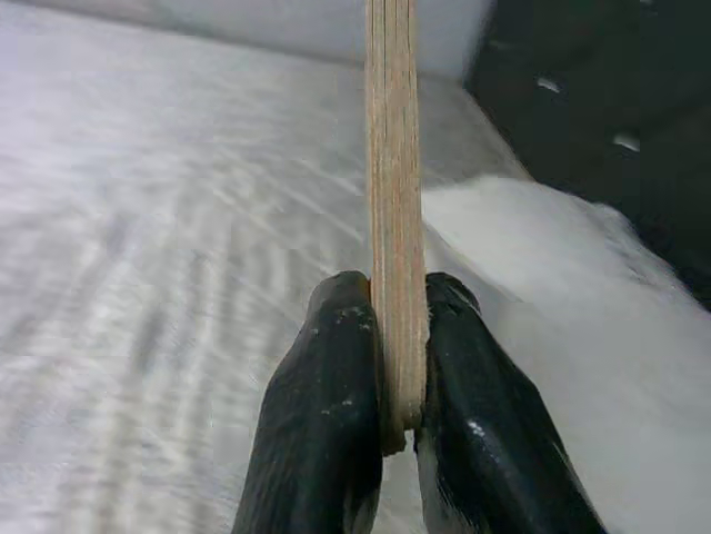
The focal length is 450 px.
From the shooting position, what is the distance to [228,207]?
66.3 centimetres

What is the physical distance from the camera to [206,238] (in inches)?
23.79

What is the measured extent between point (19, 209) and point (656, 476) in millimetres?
716

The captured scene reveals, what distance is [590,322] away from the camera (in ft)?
1.287

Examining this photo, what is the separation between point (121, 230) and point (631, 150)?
2.428ft

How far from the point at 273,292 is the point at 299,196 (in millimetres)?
216

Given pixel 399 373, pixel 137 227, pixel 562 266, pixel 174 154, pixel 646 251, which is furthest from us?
pixel 174 154

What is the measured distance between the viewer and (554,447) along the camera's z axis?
0.198ft

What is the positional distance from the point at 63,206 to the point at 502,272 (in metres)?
0.555

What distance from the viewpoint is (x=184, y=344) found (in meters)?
0.477

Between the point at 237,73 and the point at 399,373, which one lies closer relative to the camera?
the point at 399,373

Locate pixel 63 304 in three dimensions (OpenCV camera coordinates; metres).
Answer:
(-0.314, 0.039, 0.482)

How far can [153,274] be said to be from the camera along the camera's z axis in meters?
0.539

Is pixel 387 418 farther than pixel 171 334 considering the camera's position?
No

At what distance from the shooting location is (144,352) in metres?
0.460

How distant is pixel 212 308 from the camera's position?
0.520 metres

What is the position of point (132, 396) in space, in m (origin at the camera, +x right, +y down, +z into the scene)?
(-0.211, 0.120, 0.423)

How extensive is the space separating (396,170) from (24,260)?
579 millimetres

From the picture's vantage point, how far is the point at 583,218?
20.59 inches

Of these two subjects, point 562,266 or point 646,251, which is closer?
point 562,266

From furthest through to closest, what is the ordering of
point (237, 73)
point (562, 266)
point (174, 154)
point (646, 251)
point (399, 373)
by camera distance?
1. point (237, 73)
2. point (174, 154)
3. point (646, 251)
4. point (562, 266)
5. point (399, 373)

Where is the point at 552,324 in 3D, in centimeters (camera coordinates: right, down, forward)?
(16.8, 4.9, 39.6)

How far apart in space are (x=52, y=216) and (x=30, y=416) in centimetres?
28.8
